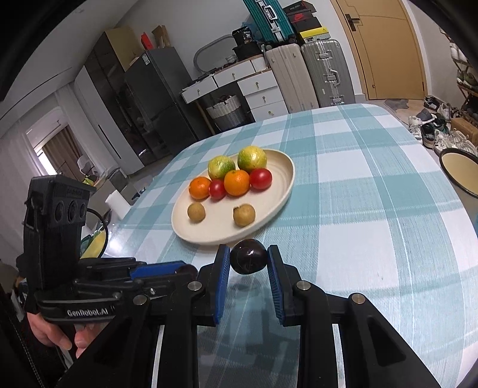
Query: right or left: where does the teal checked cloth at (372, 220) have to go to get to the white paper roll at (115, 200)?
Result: Left.
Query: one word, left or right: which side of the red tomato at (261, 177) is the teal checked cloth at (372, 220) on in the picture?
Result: Right.
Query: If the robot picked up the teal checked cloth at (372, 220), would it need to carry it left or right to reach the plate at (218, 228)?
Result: Left.
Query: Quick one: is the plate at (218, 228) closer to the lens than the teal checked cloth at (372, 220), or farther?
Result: Farther.
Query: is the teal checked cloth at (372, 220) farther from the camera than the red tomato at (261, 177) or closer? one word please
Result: Closer.
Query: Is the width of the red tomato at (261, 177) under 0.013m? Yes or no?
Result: No.
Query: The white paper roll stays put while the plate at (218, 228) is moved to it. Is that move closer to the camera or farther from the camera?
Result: Farther.
